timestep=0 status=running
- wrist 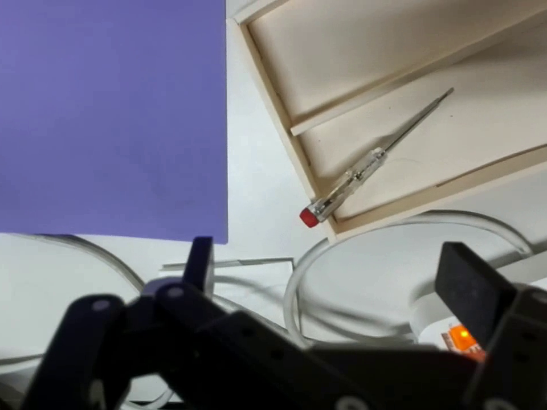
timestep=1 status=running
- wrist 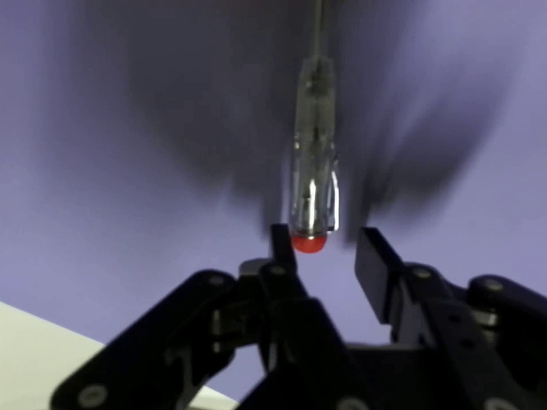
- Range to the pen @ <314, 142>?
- 16 cm
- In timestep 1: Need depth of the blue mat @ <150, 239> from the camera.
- 19 cm
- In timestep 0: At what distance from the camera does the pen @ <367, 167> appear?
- 31 cm
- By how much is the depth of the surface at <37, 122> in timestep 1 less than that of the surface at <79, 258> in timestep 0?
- 23 cm
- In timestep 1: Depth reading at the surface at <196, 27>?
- 15 cm
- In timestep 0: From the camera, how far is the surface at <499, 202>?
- 33 cm
